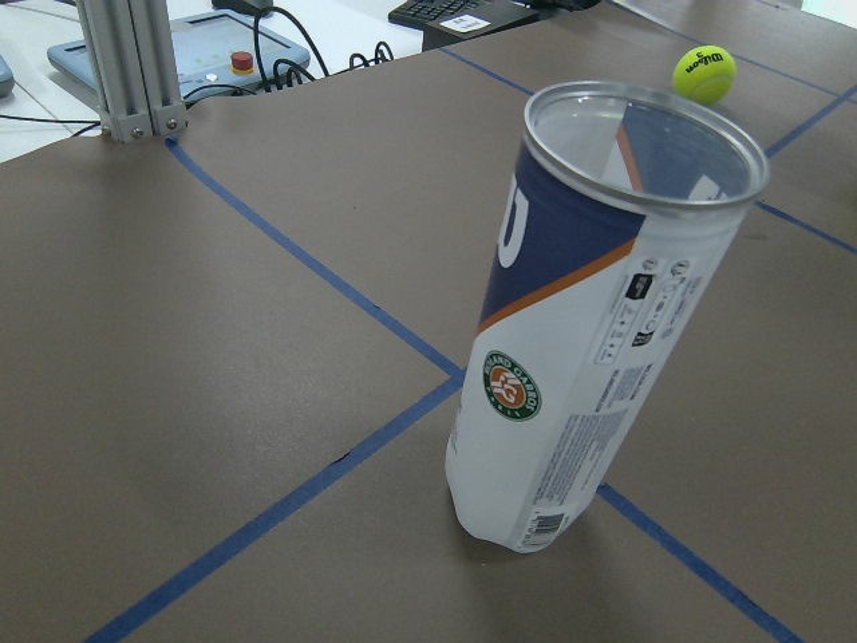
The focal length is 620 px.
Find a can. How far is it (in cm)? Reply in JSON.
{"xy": [588, 336], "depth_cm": 20.0}
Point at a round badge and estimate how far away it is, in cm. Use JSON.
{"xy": [512, 387], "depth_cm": 23.1}
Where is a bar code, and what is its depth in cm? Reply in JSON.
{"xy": [537, 529], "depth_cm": 28.8}
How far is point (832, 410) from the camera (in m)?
0.413
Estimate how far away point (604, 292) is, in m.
0.187
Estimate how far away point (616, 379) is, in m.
0.213
